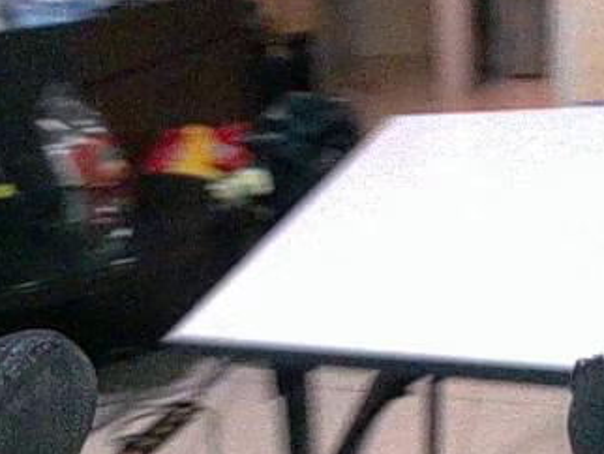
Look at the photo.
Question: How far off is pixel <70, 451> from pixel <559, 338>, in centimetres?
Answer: They're about 40.9 cm apart.

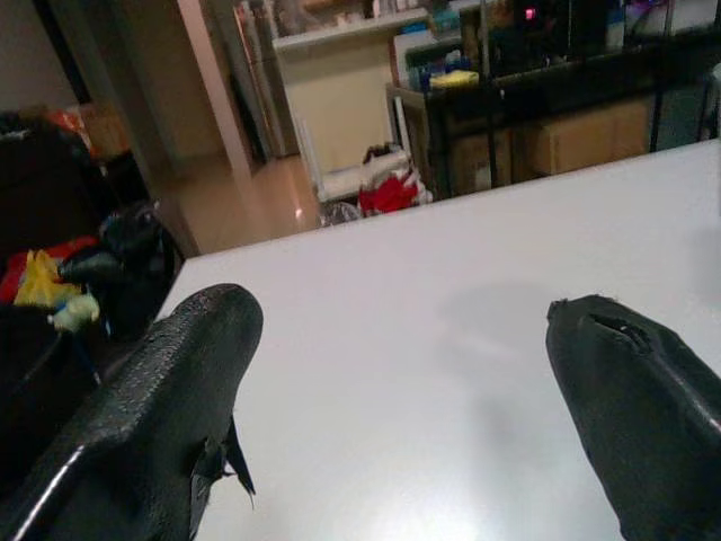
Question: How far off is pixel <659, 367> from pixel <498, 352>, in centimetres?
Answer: They're about 27.2 cm apart.

